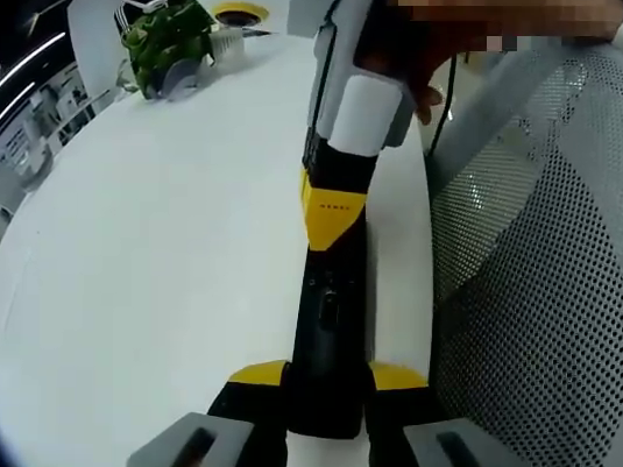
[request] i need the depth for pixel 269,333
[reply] Around 0.14m.
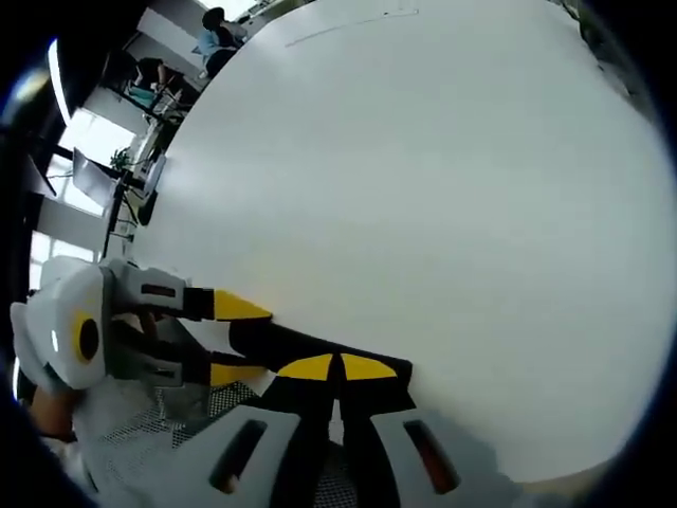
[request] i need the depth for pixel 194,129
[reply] Around 0.42m.
